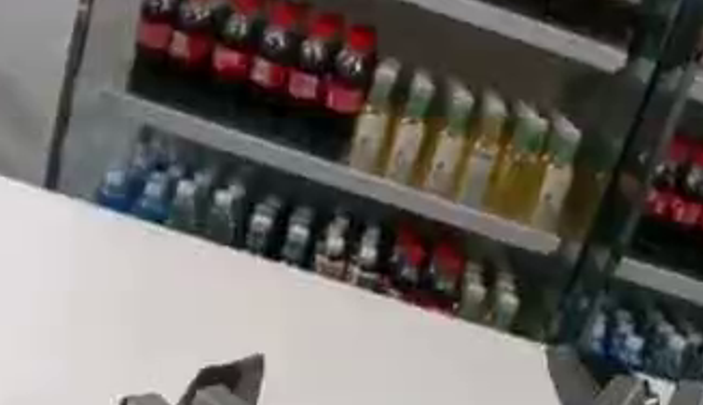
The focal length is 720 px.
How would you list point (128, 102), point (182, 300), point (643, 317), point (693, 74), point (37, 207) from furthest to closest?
1. point (643, 317)
2. point (128, 102)
3. point (693, 74)
4. point (37, 207)
5. point (182, 300)

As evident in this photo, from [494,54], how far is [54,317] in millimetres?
1355

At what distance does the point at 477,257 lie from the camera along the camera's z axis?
153.2 centimetres

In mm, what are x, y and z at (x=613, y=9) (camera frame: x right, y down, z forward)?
(479, -352, 1284)

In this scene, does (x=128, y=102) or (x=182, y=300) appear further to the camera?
(x=128, y=102)

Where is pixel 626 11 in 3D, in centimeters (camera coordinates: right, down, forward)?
(50.5, -34.9, 128.7)

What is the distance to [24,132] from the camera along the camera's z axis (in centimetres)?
198.6

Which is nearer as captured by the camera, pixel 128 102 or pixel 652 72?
pixel 652 72

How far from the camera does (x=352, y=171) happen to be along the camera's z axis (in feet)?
4.353

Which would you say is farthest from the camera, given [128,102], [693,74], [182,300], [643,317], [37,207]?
[643,317]

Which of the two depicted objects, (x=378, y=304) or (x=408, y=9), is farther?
(x=408, y=9)

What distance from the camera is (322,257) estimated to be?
1.377 m

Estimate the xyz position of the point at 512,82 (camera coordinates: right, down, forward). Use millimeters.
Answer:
(374, -276, 1647)

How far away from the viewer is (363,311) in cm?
59.3

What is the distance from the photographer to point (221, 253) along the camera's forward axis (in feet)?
2.040

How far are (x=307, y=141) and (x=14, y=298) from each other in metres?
0.950

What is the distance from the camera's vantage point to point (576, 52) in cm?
128.5

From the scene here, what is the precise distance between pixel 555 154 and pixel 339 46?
0.454 meters

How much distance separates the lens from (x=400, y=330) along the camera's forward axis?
577 millimetres

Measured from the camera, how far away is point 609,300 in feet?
5.005

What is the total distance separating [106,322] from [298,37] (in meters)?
0.956

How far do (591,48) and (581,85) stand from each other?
0.856ft

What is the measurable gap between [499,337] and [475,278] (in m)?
0.835
